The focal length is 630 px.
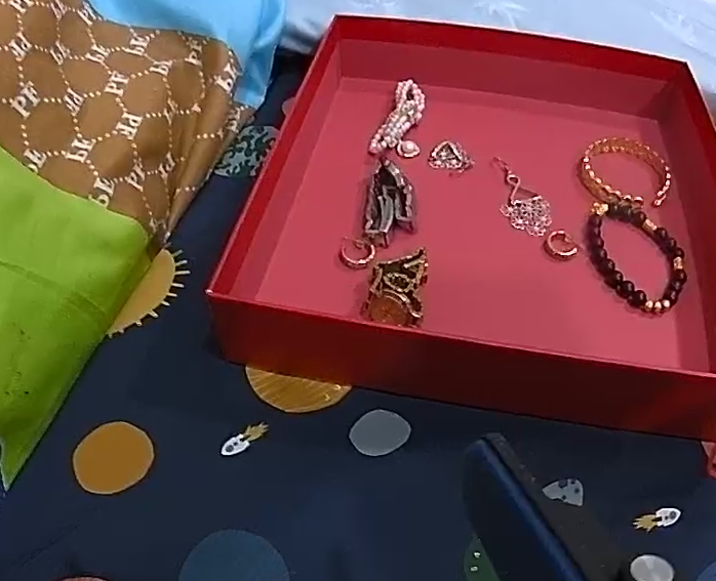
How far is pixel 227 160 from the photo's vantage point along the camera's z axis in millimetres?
369

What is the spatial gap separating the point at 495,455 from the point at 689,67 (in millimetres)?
352

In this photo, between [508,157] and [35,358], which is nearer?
[35,358]

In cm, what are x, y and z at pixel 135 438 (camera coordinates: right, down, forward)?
(-9.2, 6.4, 25.0)

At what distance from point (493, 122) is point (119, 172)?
230 mm

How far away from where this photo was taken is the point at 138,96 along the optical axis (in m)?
0.322

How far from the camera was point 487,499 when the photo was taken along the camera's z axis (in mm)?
106

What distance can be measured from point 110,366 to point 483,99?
28.5cm

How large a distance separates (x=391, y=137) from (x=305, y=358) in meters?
0.156

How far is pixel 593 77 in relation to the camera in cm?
37.9

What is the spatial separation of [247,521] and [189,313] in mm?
109

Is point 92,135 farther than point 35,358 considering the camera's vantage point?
Yes

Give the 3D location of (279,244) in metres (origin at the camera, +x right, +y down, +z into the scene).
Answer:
(-0.040, -0.024, 0.320)

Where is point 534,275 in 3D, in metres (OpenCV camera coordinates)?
(0.090, -0.007, 0.310)

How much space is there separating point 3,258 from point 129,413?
8.7 cm

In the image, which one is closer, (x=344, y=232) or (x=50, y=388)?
(x=50, y=388)

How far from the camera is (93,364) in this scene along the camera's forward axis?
0.275 m

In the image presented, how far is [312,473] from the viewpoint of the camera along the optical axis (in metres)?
0.244

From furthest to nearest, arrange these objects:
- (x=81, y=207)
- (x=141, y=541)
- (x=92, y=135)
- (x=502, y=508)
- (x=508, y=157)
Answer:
(x=508, y=157) > (x=92, y=135) > (x=81, y=207) > (x=141, y=541) > (x=502, y=508)

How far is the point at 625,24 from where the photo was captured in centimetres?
40.7

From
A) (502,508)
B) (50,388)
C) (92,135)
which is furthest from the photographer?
(92,135)

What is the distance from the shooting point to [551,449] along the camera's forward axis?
250 millimetres

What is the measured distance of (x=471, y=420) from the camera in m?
0.259
